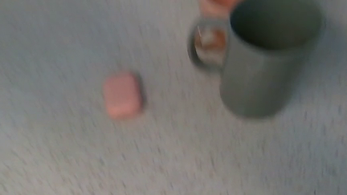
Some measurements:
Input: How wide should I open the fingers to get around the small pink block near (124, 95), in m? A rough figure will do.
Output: 0.05 m.
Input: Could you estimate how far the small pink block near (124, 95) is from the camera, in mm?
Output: 371 mm.
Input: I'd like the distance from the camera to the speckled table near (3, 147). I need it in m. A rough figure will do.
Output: 0.39 m.
